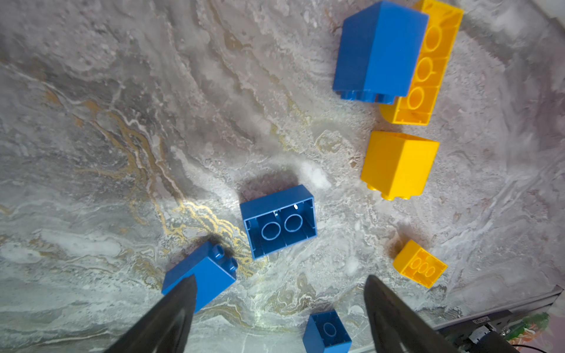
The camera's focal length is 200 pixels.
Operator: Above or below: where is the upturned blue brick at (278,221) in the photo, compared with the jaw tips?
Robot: above
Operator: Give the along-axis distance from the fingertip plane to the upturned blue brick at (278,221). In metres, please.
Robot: about 0.047 m
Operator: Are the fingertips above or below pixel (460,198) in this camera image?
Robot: below
